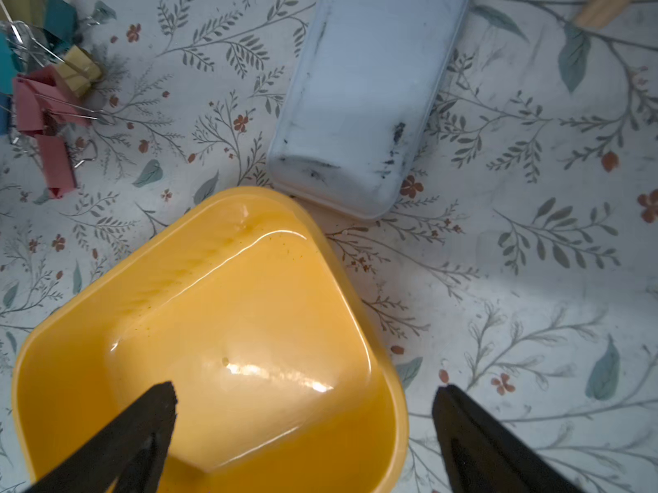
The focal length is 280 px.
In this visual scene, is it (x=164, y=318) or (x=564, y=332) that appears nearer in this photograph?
(x=564, y=332)

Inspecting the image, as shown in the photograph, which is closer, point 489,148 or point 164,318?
point 489,148

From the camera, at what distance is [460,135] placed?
0.186 metres

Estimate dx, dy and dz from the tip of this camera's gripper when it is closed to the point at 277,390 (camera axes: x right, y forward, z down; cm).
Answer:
(-3.1, 10.6, 4.9)

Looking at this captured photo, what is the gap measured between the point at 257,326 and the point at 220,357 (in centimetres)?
3.9

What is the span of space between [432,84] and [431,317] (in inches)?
5.24

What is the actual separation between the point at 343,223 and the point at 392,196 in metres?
0.046

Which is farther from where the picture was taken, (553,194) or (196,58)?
(196,58)

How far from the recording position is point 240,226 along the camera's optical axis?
7.51 inches

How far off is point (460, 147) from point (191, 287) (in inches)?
8.62

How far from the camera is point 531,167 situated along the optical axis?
7.04 inches

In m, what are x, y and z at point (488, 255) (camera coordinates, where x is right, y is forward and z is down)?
(0.099, 0.183, 0.005)

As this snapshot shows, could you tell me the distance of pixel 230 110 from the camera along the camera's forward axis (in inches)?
8.58

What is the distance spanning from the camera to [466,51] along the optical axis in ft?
0.610

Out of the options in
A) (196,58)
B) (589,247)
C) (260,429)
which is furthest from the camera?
(196,58)

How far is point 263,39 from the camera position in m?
0.213

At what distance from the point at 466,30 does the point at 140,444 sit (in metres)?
0.257

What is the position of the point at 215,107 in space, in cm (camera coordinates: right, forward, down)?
(-9.5, 22.1, -10.8)

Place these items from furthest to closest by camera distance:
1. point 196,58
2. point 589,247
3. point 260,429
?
point 196,58, point 260,429, point 589,247

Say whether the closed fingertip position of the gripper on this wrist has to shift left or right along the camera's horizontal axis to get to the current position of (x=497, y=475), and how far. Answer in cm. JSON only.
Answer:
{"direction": "right", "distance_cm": 4.7}

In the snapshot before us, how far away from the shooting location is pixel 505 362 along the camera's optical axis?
7.12 inches

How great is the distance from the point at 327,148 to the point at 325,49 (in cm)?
5.9

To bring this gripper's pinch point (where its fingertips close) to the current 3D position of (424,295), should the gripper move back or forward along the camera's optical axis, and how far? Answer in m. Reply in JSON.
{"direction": "forward", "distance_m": 0.094}

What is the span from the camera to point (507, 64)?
182mm

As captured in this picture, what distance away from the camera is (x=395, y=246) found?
19.4cm

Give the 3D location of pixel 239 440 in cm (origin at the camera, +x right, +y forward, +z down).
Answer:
(-6.8, 20.7, 13.7)

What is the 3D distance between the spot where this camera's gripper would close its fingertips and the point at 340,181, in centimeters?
11.4
